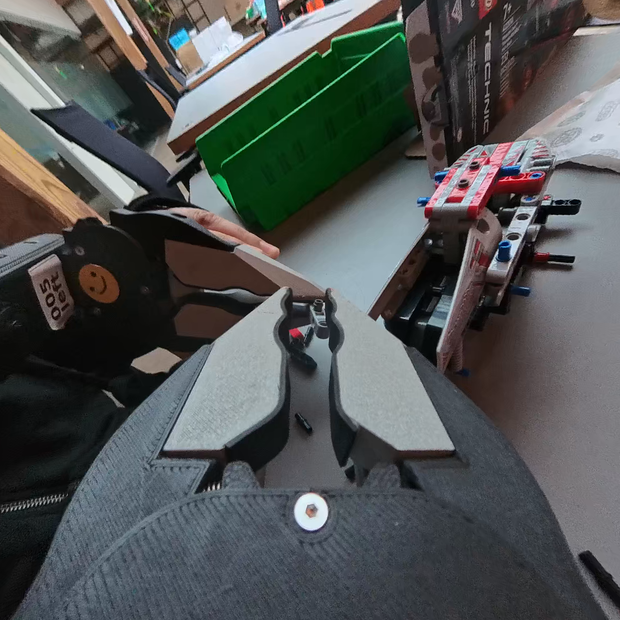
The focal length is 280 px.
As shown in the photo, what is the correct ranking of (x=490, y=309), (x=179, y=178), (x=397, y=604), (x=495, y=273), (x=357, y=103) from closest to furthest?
(x=397, y=604) → (x=495, y=273) → (x=490, y=309) → (x=357, y=103) → (x=179, y=178)

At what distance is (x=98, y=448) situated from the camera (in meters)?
0.236

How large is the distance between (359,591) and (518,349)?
0.177 metres

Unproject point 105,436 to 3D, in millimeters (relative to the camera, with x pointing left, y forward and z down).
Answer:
(195, 265, 121)

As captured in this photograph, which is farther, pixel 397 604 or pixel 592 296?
pixel 592 296

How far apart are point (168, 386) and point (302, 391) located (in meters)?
0.148

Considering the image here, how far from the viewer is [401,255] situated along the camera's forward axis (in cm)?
26.0

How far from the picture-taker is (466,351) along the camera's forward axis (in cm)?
18.3

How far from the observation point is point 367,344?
96 millimetres

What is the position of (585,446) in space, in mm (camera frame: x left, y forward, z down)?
(-131, 132, 65)

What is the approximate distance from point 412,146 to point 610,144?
0.624ft

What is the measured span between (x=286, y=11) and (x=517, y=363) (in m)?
5.637

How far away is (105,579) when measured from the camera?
0.041 metres

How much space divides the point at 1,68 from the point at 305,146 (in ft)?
17.019

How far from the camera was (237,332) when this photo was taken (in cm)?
10.1

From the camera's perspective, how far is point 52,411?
0.268m

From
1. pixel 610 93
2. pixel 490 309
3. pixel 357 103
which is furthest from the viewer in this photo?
pixel 357 103

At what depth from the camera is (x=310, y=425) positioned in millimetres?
197

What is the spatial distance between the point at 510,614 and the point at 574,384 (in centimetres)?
15.7

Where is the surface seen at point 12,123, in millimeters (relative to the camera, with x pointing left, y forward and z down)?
(3291, 3184, -2051)

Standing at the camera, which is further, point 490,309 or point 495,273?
point 490,309

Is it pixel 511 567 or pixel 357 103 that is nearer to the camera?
pixel 511 567

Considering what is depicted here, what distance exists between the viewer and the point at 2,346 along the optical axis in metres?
0.121
